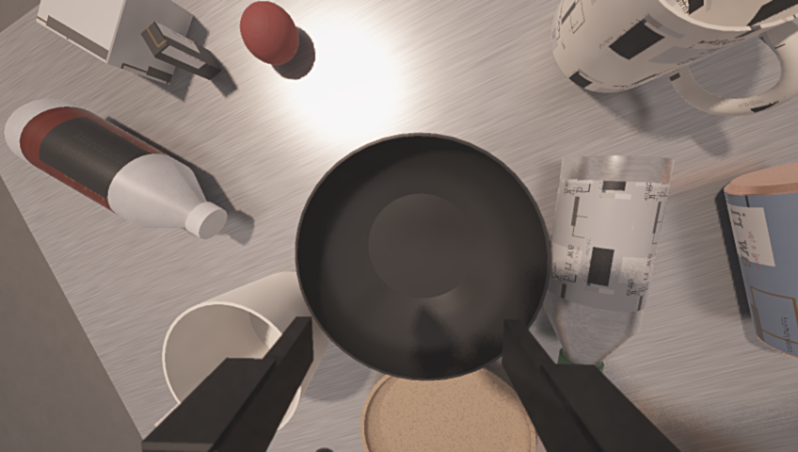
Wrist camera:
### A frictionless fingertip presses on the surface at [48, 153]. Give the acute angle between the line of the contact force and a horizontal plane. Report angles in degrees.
88 deg.

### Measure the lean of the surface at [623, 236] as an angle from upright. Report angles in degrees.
84 deg.

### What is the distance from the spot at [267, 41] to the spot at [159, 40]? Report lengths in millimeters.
76 mm.

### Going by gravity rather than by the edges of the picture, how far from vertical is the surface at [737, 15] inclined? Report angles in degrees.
1 deg.

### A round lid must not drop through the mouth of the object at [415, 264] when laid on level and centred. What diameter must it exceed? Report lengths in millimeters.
176 mm.

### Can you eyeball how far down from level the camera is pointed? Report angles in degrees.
78 deg.

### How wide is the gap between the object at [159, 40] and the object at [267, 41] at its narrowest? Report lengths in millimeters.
41 mm.

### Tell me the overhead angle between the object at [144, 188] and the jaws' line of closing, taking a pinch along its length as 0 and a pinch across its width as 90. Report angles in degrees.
28 deg.

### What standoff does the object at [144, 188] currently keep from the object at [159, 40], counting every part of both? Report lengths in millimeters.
73 mm.

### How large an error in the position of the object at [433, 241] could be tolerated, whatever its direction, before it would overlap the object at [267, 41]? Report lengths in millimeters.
103 mm.

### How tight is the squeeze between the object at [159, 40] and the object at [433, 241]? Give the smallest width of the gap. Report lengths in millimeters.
148 mm.

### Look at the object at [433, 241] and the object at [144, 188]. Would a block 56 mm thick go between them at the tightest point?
Yep.

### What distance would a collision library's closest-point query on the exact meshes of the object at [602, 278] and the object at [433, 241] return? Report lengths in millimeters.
14 mm.

